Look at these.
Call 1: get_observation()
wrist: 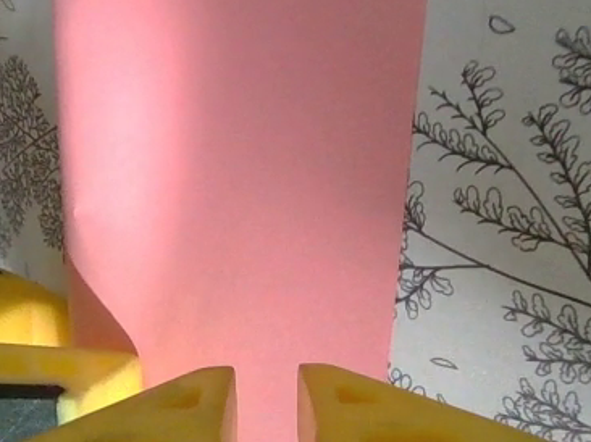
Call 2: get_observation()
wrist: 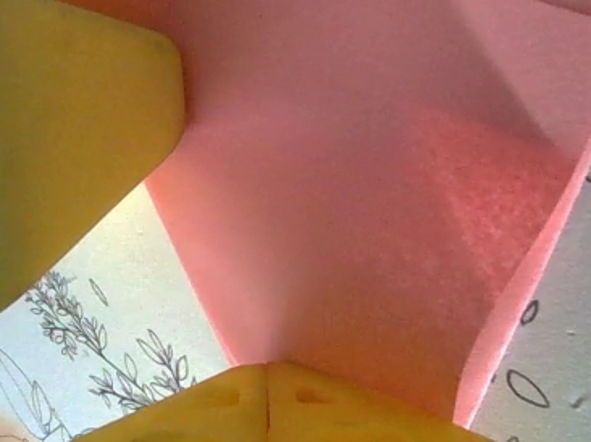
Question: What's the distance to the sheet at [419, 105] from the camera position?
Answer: It's 6.9 cm away.

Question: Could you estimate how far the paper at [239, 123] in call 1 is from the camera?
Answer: It's about 13.6 cm away.

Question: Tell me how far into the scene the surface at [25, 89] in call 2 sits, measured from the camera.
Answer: Close to 6.0 cm.

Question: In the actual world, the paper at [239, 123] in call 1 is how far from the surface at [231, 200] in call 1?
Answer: It comes to 1.8 cm.

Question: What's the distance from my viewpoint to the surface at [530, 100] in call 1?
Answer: Estimated at 9.8 cm.

